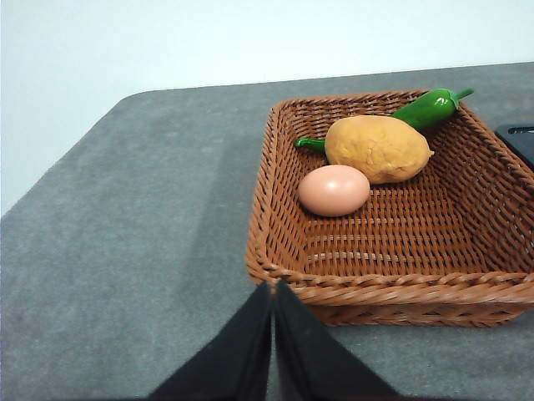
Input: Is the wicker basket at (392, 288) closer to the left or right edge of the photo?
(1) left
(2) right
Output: 2
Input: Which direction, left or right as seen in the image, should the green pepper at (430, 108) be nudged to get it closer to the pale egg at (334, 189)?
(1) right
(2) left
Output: 2
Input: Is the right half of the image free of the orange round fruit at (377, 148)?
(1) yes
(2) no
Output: 2
